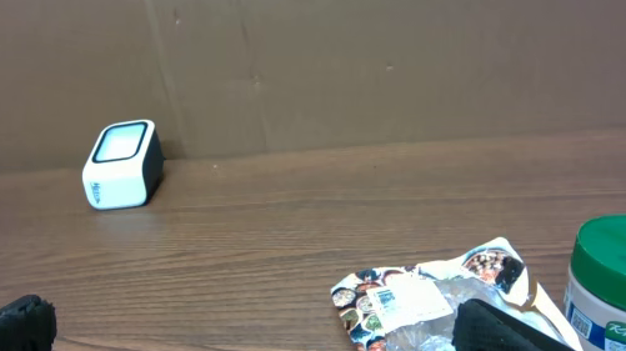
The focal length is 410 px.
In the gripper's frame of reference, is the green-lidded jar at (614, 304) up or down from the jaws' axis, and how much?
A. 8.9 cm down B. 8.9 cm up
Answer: A.
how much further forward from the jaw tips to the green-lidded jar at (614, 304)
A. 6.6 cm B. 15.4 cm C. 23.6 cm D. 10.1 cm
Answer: D.
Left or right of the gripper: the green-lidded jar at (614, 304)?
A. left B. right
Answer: B.
